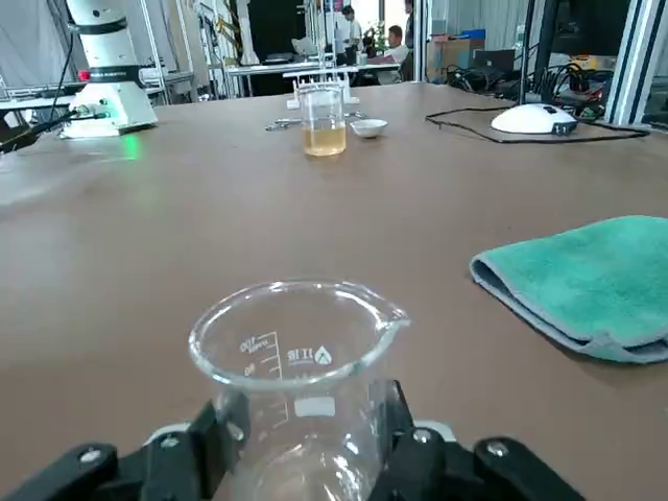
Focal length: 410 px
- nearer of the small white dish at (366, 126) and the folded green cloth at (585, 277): folded green cloth
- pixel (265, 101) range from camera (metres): 1.455
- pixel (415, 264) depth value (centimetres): 30.8
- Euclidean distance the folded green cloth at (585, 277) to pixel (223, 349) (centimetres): 22.5
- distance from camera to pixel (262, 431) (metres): 0.116
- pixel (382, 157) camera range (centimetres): 61.6
